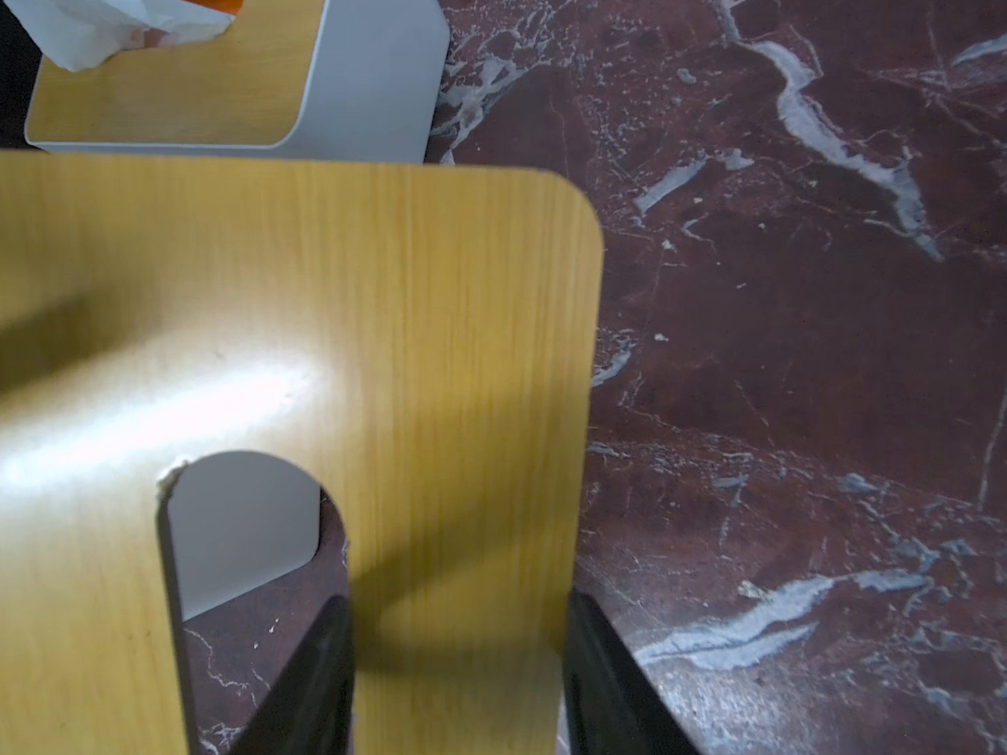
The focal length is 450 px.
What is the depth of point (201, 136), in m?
0.19
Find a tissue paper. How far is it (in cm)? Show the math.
Location: (89, 25)
Endpoints: (17, 17), (232, 17)
Apparent size = 232 - 17 = 215 px
True size ≈ 9.5 cm
Distance from the camera = focal length * true size / apparent size = 450 * 9.5 / 215 = 19.9 cm
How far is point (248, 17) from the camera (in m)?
0.19
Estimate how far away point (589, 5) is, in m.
0.24
